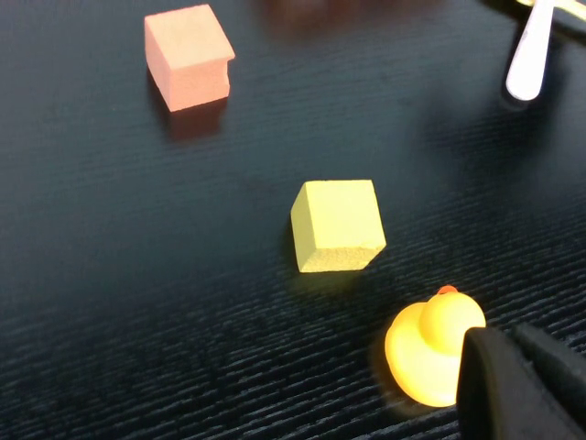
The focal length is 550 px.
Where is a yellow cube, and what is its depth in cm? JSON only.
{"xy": [339, 234], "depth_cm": 26.7}
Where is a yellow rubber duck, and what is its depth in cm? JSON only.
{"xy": [424, 341], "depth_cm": 26.2}
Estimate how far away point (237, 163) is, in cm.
31.9
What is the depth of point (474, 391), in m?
0.102
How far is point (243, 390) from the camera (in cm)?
26.4
